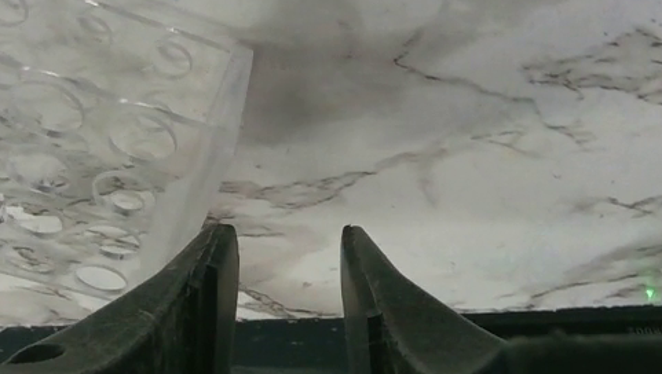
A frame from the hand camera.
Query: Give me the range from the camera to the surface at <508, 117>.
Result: 158 mm
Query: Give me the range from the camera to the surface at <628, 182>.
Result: 176 mm
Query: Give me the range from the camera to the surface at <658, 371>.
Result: 34 mm
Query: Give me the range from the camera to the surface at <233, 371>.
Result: 271 mm
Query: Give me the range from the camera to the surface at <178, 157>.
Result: 171 mm
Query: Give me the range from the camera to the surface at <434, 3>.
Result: 133 mm
